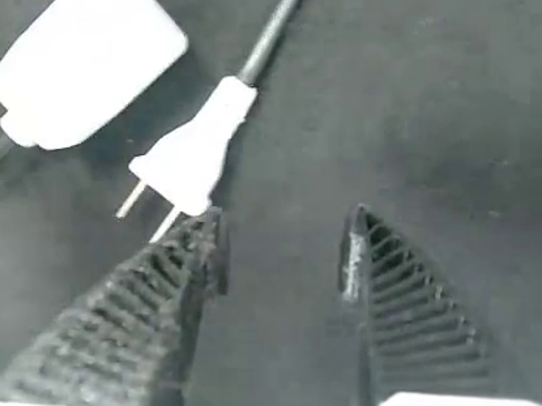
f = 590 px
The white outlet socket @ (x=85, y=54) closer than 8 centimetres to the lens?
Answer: no
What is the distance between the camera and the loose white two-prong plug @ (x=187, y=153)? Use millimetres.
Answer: 166 millimetres
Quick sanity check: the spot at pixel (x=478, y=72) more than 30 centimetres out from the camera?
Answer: no
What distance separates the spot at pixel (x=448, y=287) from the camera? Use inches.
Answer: 4.2 inches
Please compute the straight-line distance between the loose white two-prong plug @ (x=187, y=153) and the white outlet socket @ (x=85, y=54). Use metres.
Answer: 0.038 metres
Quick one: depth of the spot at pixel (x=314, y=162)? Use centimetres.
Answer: 16.9 centimetres
